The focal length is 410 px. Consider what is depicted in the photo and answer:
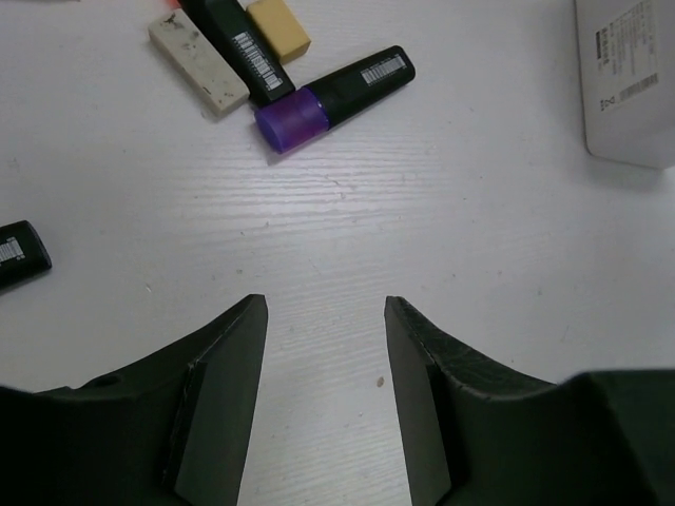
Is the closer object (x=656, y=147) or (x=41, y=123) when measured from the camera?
(x=41, y=123)

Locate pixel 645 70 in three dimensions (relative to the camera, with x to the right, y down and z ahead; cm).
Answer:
(20.0, -12.3, 26.7)

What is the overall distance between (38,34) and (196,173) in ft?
0.31

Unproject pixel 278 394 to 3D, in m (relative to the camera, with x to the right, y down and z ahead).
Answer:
(-0.032, 0.070, 0.211)

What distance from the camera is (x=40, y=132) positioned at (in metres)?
0.19

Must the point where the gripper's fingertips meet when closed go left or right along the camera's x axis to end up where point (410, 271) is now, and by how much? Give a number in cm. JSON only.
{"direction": "right", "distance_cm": 4.8}

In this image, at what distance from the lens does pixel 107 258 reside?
19.3 cm

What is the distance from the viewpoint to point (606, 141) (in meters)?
0.29

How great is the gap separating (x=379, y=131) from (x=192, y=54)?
0.363 ft

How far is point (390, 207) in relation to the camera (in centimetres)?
24.6

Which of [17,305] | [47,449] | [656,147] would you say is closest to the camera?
[47,449]

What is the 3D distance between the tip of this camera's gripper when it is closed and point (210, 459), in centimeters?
7.1

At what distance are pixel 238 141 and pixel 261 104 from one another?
0.076ft

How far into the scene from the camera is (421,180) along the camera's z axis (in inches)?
10.08

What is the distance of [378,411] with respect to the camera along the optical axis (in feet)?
0.75

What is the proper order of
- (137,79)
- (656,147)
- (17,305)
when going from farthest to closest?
(656,147)
(137,79)
(17,305)

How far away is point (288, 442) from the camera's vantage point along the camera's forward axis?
0.688 ft

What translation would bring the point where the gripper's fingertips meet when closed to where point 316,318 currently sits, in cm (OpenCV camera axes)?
(-0.7, 1.6, 7.3)

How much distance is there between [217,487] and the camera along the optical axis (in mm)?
92

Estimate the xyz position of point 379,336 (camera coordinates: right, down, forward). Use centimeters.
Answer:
(2.2, 4.4, 23.3)

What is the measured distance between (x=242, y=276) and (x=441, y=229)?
12.5cm

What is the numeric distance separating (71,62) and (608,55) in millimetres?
340

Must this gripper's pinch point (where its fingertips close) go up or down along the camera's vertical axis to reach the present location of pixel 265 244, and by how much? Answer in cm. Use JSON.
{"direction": "up", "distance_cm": 2.4}

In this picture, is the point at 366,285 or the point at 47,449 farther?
the point at 366,285

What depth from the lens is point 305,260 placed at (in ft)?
0.74

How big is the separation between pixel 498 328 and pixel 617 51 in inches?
8.40

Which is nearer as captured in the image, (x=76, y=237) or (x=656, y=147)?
(x=76, y=237)
